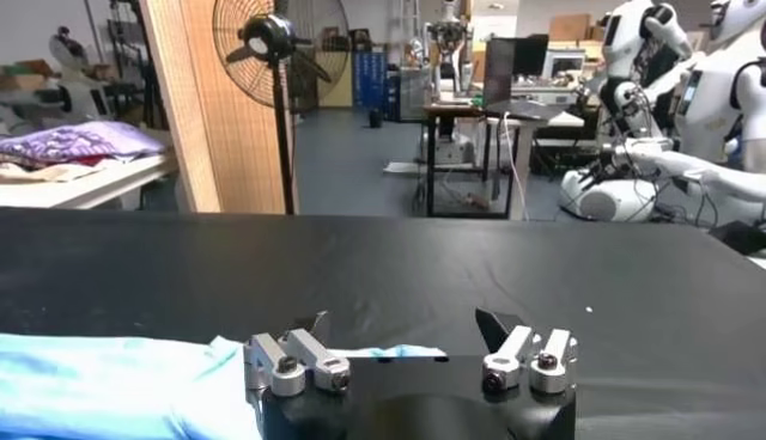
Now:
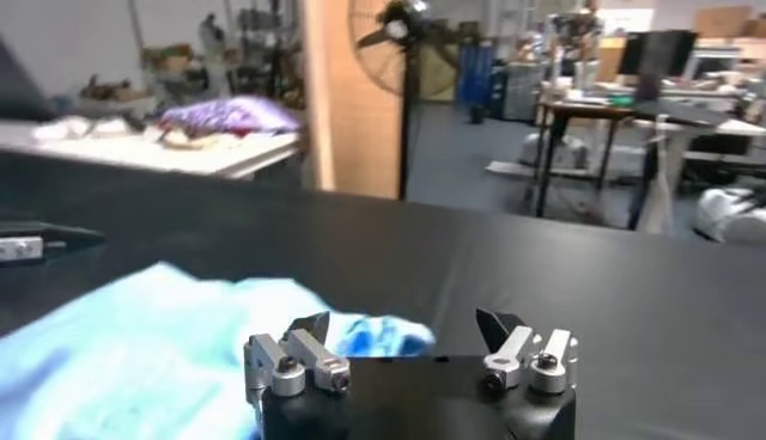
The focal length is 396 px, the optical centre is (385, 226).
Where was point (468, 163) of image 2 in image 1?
[365, 166]
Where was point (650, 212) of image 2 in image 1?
[513, 198]
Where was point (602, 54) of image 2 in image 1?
[474, 57]
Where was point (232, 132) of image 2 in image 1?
[80, 159]
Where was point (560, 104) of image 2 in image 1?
[435, 106]
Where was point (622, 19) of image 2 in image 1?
[494, 25]
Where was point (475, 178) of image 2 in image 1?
[372, 180]
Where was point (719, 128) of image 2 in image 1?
[552, 121]
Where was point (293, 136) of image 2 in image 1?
[157, 159]
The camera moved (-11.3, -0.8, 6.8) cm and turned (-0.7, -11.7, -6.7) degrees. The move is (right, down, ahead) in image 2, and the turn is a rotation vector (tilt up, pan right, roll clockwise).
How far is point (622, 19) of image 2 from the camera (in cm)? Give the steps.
Same point in image 1: (494, 25)
Lens distortion: small
Corrected for the turn = (494, 25) rotated by (0.7, 11.7, 6.7) degrees = (615, 21)
Disparity in x = 615 - 622 = -7 px, too small to triangulate
Depth by eye ~ 558.8 cm
